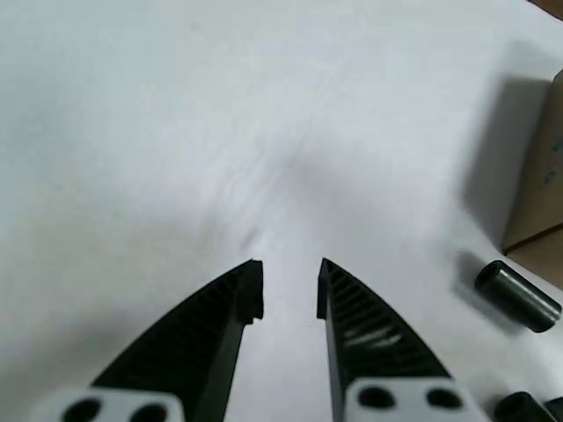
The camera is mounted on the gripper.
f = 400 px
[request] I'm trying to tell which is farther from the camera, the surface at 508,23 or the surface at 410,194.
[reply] surface at 508,23
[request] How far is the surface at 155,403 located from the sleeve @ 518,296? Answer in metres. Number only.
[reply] 0.174
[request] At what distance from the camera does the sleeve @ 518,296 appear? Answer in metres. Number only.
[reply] 0.185
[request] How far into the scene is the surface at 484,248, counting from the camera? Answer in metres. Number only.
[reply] 0.207
